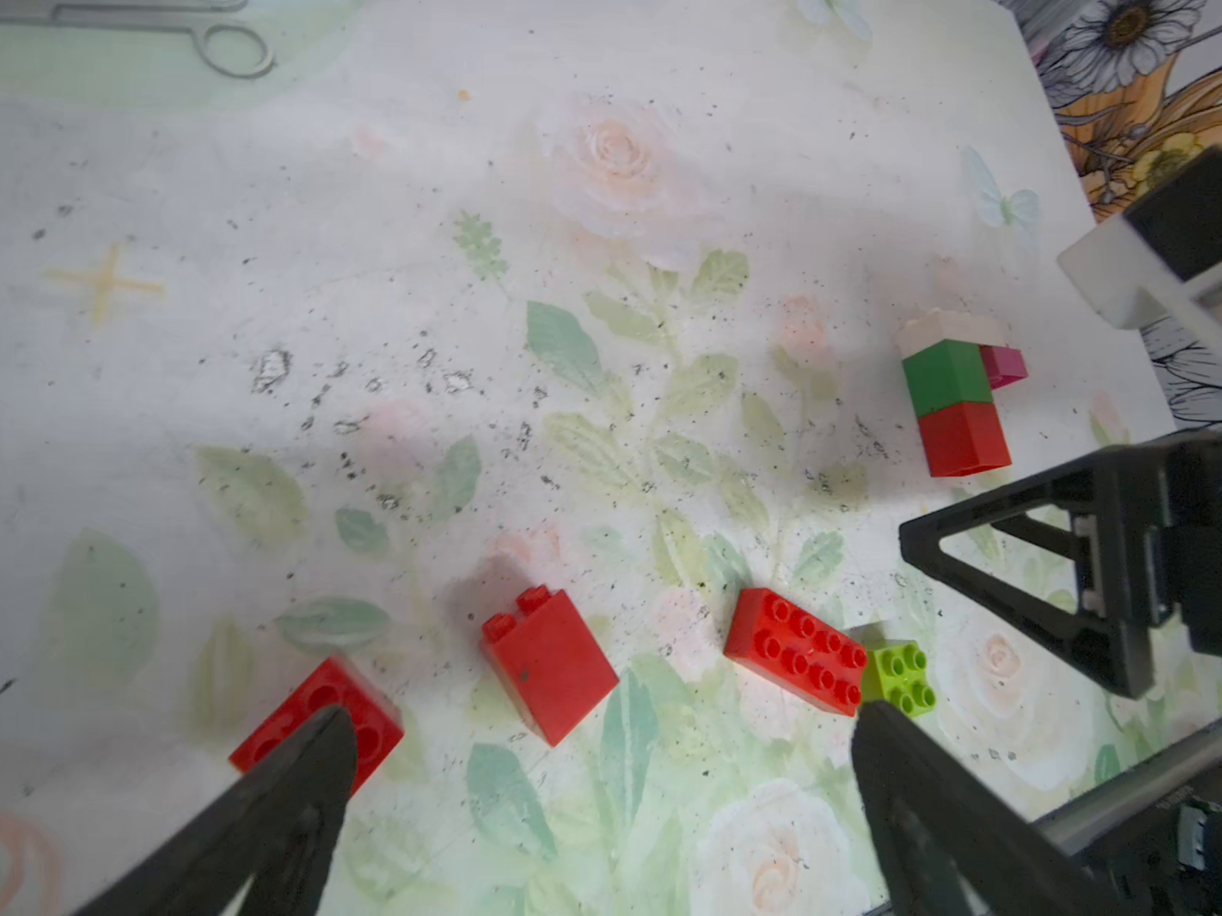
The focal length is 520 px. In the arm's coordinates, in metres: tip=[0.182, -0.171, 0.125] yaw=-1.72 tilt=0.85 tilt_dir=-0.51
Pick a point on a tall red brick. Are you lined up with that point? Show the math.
Tall red brick: pixel (548, 675)
Where the gripper would land if lowered vertically: (513, 685)
Gap right in the picture ≈ 0.012 m
Gap up in the picture ≈ 0.002 m
Picture right, in the arm's axes = (cos(yaw), sin(yaw)) = (cos(-1.72), sin(-1.72)) = (-0.149, -0.989)
Picture up, in the arm's axes = (-sin(yaw), cos(yaw)) = (0.989, -0.149)
Move = gap right × picture right + gap up × picture up = 0.012 × (-0.149, -0.989) + 0.002 × (0.989, -0.149) = (0.000, -0.012) m
New position = tip + move = (0.182, -0.171) + (0.000, -0.012) = (0.182, -0.183) m
Length of the move = √(0.000² + (-0.012)²) = 0.012 m
Lined up (within 0.02 m)? 0.012 < 0.02, so yes
